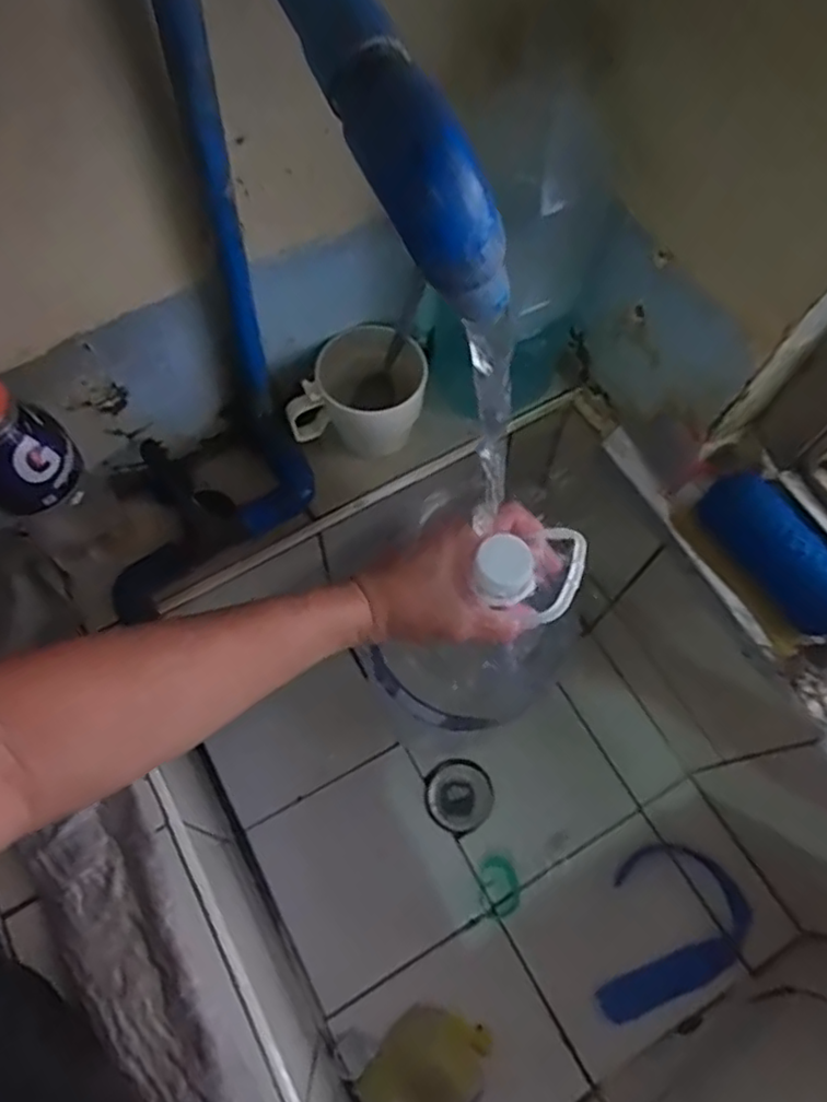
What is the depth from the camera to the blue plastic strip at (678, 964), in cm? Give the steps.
Edges: (645, 845), (644, 1014)
Physical size across the view ~ 18.2 cm
Size in the image = sqrt((645 - 644)**2 + (1014 - 845)**2) = 169 px
Focal length ~ 710 px
Depth = focal length * physical size / size in the image = 710 * 18.2 / 169 = 76.5 cm
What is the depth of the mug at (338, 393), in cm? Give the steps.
Edges: (285, 406), (422, 406)
Physical size across the view ~ 11.5 cm
Size in the image = 422 - 285 = 137 px
Depth = focal length * physical size / size in the image = 710 * 11.5 / 137 = 59.6 cm
